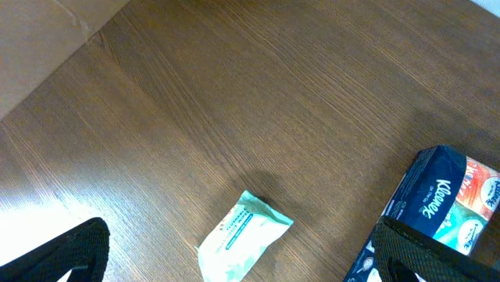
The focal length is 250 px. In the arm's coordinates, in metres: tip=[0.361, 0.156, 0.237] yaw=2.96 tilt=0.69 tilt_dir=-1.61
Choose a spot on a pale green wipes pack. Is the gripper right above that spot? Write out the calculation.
Pale green wipes pack: at (254, 224)
Spot straight below the gripper: (268, 210)
Gap right in the picture ~ -0.016 m
Gap up in the picture ~ -0.015 m
Picture right, in the arm's axes = (cos(yaw), sin(yaw)) = (cos(2.96), sin(2.96)) = (-0.984, 0.181)
Picture up, in the arm's axes = (-sin(yaw), cos(yaw)) = (-0.181, -0.984)
Move = gap right * picture right + gap up * picture up = -0.016 * (-0.984, 0.181) + (-0.015) * (-0.181, -0.984) = (0.018, 0.012) m
New position = tip + move = (0.361, 0.156) + (0.018, 0.012) = (0.379, 0.168) m
Distance to move = sqrt(0.018**2 + 0.012**2) = 0.022 m
Lined up (within 0.02 m)? 0.022 >= 0.02, so no
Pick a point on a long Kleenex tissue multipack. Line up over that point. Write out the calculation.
Long Kleenex tissue multipack: at (443, 202)
Spot straight below the gripper: (268, 210)
Gap right in the picture ~ 0.180 m
Gap up in the picture ~ 0.011 m
Picture right, in the arm's axes = (cos(yaw), sin(yaw)) = (cos(2.96), sin(2.96)) = (-0.984, 0.181)
Picture up, in the arm's axes = (-sin(yaw), cos(yaw)) = (-0.181, -0.984)
Move = gap right * picture right + gap up * picture up = 0.180 * (-0.984, 0.181) + 0.011 * (-0.181, -0.984) = (-0.179, 0.022) m
New position = tip + move = (0.361, 0.156) + (-0.179, 0.022) = (0.182, 0.178) m
Distance to move = sqrt((-0.179)**2 + 0.022**2) = 0.180 m
Already lined up (within 0.02 m)? 0.180 >= 0.02, so no
